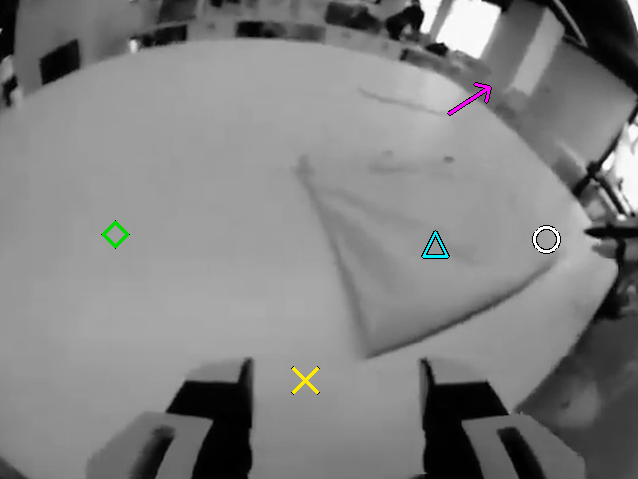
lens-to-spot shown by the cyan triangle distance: 25.0 centimetres.
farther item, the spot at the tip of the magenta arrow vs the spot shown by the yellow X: The spot at the tip of the magenta arrow.
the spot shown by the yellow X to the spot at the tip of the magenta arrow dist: 399.2 centimetres.
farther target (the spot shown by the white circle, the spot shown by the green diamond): The spot shown by the white circle.
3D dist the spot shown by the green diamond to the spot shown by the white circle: 60.4 centimetres.
